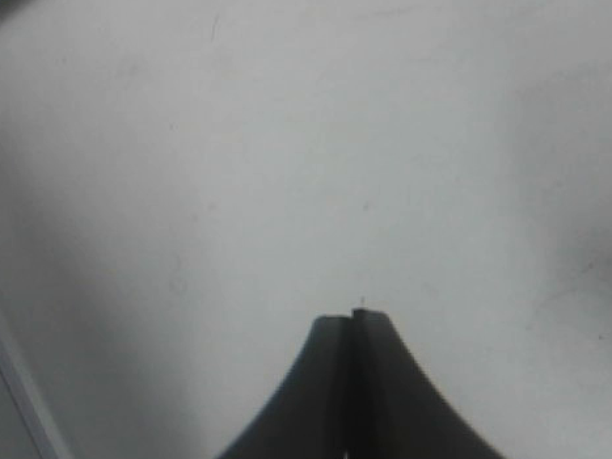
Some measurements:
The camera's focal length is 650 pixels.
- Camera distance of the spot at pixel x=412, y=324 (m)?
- roughly 0.215 meters
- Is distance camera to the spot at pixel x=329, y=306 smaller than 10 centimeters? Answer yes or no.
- no
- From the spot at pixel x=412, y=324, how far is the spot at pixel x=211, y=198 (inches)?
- roughly 3.8 inches
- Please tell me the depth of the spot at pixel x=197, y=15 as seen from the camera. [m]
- roughly 0.267 meters
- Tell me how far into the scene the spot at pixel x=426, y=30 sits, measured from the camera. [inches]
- roughly 8.3 inches
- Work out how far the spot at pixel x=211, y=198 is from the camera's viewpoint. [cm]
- roughly 26.4 centimeters
